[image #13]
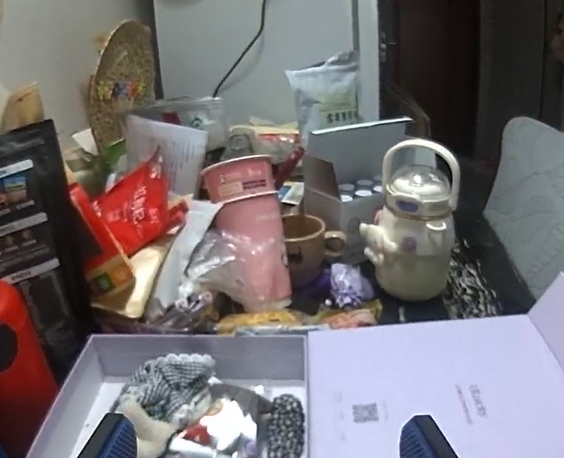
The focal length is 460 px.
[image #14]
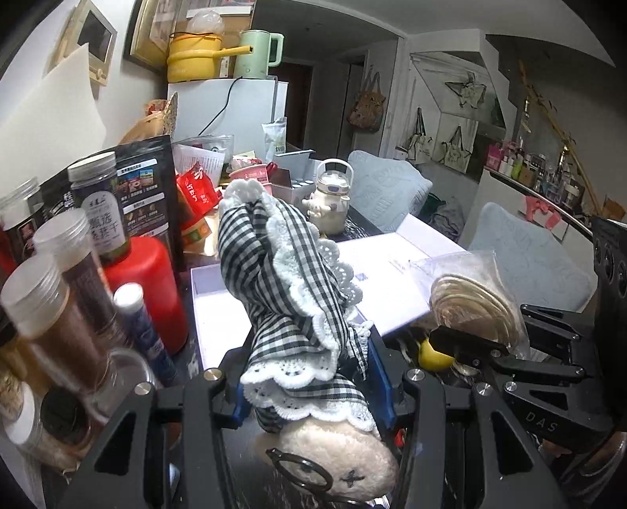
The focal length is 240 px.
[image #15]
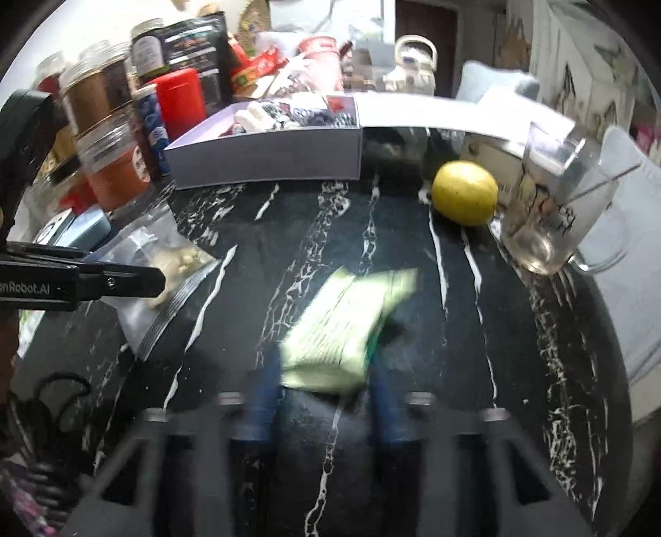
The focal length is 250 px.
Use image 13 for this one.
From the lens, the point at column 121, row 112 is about 27.0 inches away.
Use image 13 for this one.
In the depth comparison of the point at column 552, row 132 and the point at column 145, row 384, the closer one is the point at column 145, row 384.
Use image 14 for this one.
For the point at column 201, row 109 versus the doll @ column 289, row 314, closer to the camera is the doll @ column 289, row 314.
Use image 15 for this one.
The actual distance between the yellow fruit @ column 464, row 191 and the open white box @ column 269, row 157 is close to 7.3 inches.
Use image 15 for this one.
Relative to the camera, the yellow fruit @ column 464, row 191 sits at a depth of 6.5 inches.
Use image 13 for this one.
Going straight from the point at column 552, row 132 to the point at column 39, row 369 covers 33.6 inches.
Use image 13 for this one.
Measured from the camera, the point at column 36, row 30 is 26.4 inches away.
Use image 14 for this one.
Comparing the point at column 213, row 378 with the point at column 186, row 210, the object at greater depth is the point at column 186, row 210.
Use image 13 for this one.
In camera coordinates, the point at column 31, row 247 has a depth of 15.8 inches.
